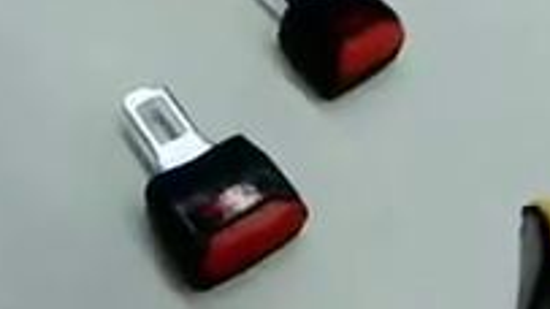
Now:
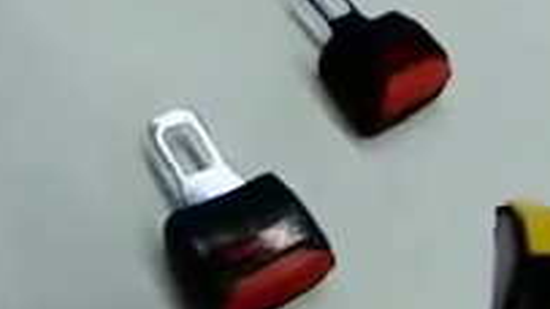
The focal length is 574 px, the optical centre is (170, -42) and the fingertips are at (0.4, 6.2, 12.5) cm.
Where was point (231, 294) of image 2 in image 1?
[210, 249]
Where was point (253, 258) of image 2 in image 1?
[229, 214]
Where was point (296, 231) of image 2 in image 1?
[268, 186]
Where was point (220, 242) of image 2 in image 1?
[198, 202]
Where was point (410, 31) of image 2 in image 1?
out of view
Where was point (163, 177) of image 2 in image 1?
[140, 148]
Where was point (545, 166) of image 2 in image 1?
[506, 125]
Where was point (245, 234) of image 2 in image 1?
[220, 193]
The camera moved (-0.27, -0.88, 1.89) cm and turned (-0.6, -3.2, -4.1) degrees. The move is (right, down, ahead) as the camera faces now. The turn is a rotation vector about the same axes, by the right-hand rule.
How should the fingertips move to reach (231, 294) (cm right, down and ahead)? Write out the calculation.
Match in image 1: (210, 249)
Lens distortion: too large to triangulate
Depth by eye ≈ 16.4 cm
Right of the camera ≈ 2.0 cm
Down from the camera ≈ 11.0 cm
Offset = (right, down, depth) − fingertips = (2.0, 11.0, 16.4) − (0.4, 6.2, 12.5) = (1.6, 4.8, 3.9) cm
Between the fingers? no
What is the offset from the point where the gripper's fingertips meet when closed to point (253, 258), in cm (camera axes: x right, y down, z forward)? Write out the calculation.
Match in image 1: (229, 214)
Lens distortion: too large to triangulate
Depth by eye ≈ 17.1 cm
Right of the camera ≈ 2.8 cm
Down from the camera ≈ 10.0 cm
Offset = (right, down, depth) − fingertips = (2.8, 10.0, 17.1) − (0.4, 6.2, 12.5) = (2.4, 3.8, 4.6) cm
Between the fingers? no
